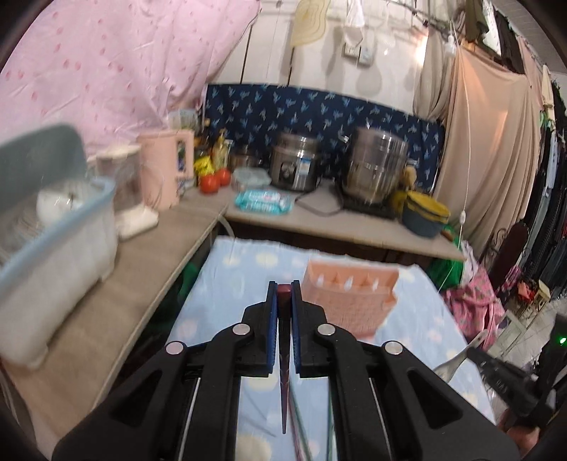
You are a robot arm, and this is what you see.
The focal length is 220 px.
1. Where along the depth axis is the spot at (441, 128), counting from the camera? Give it in centimeters.
96.7 centimetres
2. Estimate the distance between the camera and the spot at (389, 306). Give it in centimeters.
35.0 centimetres
3. How far does the spot at (206, 285) lie from the point of view of this shot? Give it in centimeters.
44.7 centimetres
